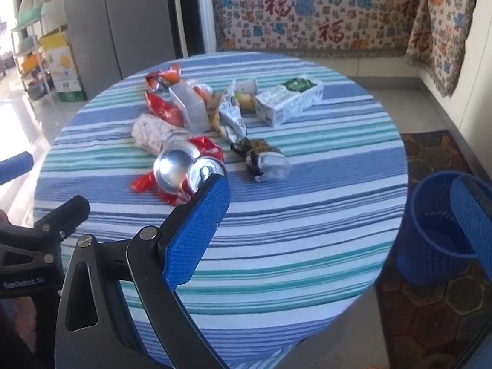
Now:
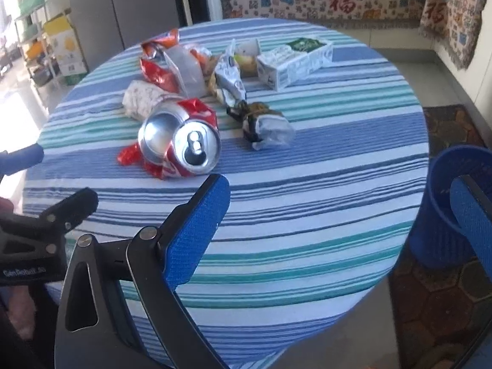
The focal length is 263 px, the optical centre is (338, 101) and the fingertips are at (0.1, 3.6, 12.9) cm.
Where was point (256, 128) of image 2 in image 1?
[258, 164]
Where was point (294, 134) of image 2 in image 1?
[290, 168]
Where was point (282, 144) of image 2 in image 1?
[281, 177]
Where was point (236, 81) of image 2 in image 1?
[238, 119]
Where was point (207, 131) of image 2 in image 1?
[216, 165]
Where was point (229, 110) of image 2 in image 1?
[233, 146]
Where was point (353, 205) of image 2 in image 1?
[342, 228]
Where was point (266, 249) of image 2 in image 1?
[265, 265]
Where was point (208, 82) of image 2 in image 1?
[211, 118]
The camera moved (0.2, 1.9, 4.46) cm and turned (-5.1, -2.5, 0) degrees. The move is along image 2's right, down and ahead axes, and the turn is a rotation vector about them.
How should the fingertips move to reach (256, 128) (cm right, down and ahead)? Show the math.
Same point in image 1: (258, 164)
Lens distortion: too large to triangulate
Estimated depth ≈ 24.5 cm
Right of the camera ≈ -7.9 cm
Down from the camera ≈ 2.6 cm
From the fingertips = (right, down, depth) - fingertips = (-7.9, 2.6, 24.5) - (0.1, 3.6, 12.9) = (-8.0, -1.0, 11.6) cm
Between the fingers? no
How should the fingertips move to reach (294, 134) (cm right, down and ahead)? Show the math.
Same point in image 1: (290, 168)
Lens distortion: too large to triangulate
Estimated depth ≈ 25.7 cm
Right of the camera = (x - centre x) * depth / focal length = (294 - 338) * 25.7 / 263 = -4.3 cm
Down from the camera = (y - centre y) * depth / focal length = (134 - 101) * 25.7 / 263 = 3.2 cm
From the fingertips = (right, down, depth) - fingertips = (-4.3, 3.2, 25.7) - (0.1, 3.6, 12.9) = (-4.4, -0.4, 12.8) cm
Between the fingers? no
